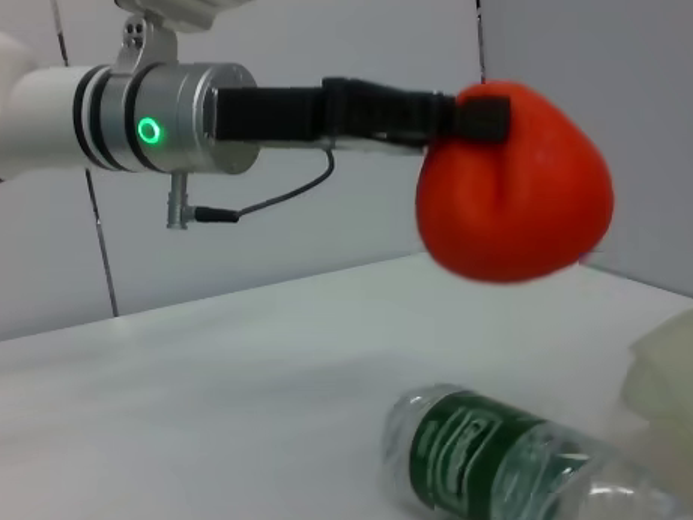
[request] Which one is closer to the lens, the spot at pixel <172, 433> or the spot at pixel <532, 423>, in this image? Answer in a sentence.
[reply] For the spot at pixel <172, 433> versus the spot at pixel <532, 423>, closer to the camera is the spot at pixel <532, 423>.
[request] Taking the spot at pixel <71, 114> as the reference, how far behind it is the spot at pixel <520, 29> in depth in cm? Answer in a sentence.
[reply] Compared with the spot at pixel <71, 114>, the spot at pixel <520, 29> is farther from the lens by 37.4 centimetres.
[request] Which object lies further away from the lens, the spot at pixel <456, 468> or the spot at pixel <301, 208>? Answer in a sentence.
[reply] Comparing the spot at pixel <301, 208> and the spot at pixel <456, 468>, the more distant object is the spot at pixel <301, 208>.
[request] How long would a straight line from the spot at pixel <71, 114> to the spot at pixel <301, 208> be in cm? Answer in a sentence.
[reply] As the crow flies, the spot at pixel <71, 114> to the spot at pixel <301, 208> is 43.8 centimetres.
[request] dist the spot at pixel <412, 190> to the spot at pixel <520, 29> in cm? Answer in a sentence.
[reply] distance from the spot at pixel <412, 190> to the spot at pixel <520, 29> is roughly 19.0 centimetres
